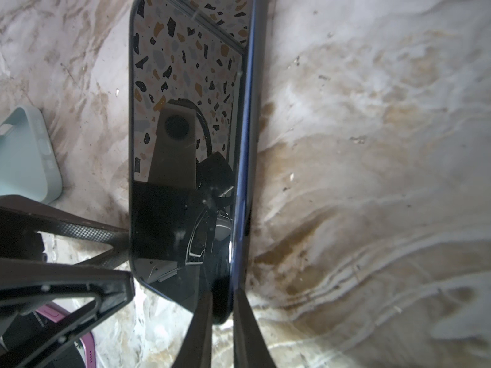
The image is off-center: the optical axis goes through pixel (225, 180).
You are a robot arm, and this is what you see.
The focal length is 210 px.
(1) Estimate the position of the phone with respect to the gripper's fingertips: three numbers x, y, z in centimeters, camera axes x right, y up, z forward.
Solution: -1.1, 10.9, -0.2
